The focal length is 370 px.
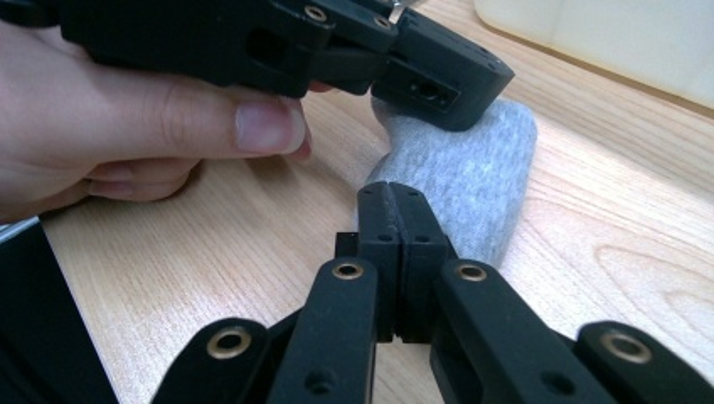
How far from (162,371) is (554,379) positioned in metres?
0.112

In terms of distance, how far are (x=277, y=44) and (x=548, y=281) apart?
4.11 inches

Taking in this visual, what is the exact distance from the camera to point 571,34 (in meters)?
0.163

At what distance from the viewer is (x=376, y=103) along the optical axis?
0.131 m

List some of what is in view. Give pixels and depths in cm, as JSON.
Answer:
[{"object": "rolled grey cloth", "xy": [475, 174], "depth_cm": 11.4}]

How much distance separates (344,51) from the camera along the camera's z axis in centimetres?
9.2

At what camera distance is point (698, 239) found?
0.385ft

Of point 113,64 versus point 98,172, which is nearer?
point 113,64

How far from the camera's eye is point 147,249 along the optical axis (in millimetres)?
139

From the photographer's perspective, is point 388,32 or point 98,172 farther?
point 98,172

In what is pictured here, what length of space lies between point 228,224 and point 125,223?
44mm

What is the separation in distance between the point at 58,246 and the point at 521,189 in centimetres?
17.4

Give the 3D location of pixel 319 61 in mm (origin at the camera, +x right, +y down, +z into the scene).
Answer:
(-9, -33, 87)

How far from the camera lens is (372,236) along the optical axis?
0.245 ft

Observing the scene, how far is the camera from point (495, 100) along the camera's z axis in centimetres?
12.8

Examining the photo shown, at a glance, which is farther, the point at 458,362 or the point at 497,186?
the point at 497,186

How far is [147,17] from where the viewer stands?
7.6 cm

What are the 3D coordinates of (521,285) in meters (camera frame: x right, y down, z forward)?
(0.052, 0.026, 0.115)
